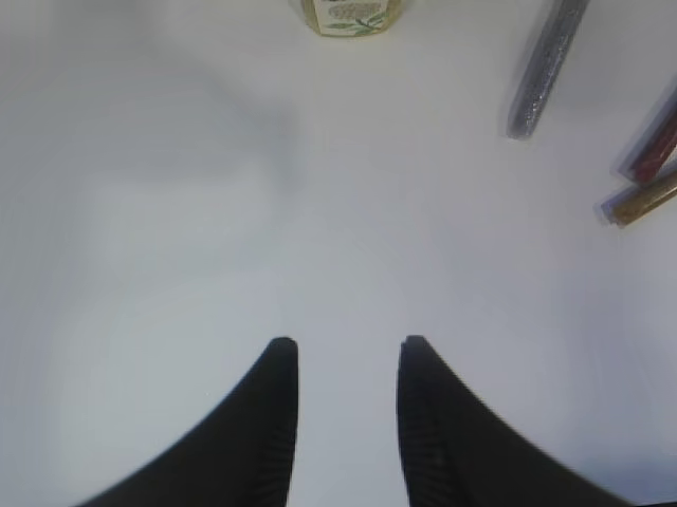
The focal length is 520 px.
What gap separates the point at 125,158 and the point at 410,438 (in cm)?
29.9

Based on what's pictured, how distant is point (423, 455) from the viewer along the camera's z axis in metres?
0.092

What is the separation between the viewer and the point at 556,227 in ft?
1.102

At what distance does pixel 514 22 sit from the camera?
329mm

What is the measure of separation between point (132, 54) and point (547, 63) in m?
0.263

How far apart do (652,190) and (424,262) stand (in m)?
0.146

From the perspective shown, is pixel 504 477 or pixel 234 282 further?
pixel 234 282

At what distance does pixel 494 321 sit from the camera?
34.1cm

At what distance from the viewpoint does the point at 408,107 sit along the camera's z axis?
33.4cm

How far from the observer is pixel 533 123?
12.91 inches

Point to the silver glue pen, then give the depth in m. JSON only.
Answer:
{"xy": [546, 67], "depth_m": 0.324}

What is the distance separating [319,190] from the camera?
33.9 cm

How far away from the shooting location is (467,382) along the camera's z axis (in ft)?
1.129

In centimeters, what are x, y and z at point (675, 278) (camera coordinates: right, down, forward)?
(21.5, 2.7, 33.6)

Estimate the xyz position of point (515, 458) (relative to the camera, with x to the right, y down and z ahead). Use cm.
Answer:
(2.4, 3.1, 7.2)

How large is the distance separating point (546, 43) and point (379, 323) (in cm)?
20.6
